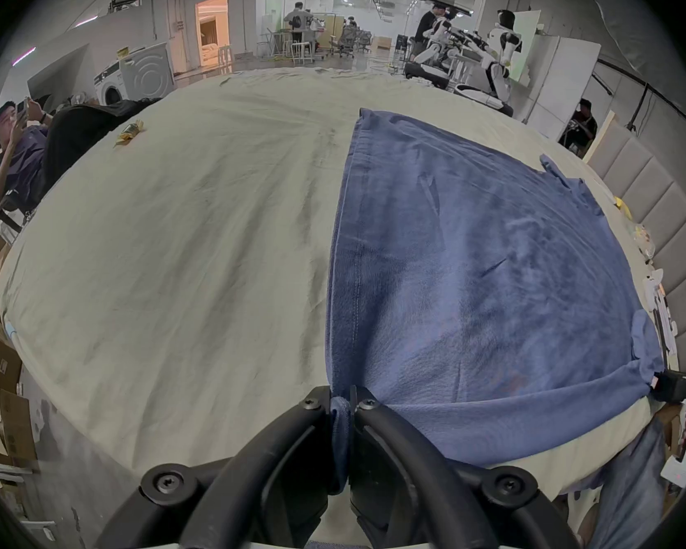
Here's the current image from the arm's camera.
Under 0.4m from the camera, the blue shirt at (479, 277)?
Yes
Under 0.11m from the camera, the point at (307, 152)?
No
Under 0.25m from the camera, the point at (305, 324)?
Yes
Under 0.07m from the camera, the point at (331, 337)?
No
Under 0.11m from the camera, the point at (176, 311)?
No
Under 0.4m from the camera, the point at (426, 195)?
Yes
